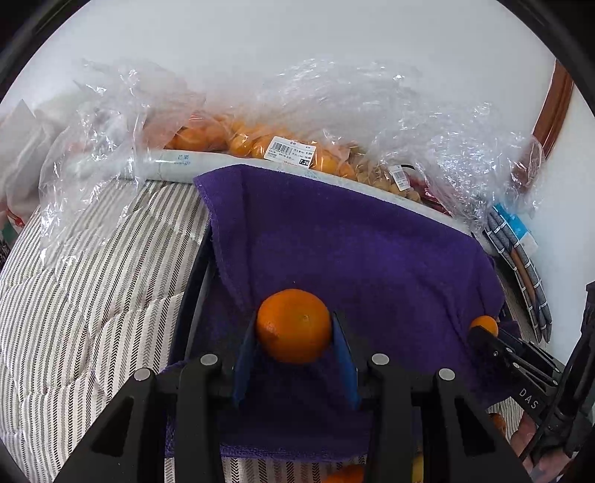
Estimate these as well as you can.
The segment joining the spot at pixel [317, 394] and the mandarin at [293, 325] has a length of 0.058 m.
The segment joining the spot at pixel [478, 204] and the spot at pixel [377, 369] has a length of 0.344 m.
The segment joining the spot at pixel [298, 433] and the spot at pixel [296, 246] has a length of 0.140 m.
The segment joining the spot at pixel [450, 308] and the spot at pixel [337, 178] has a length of 0.183 m.
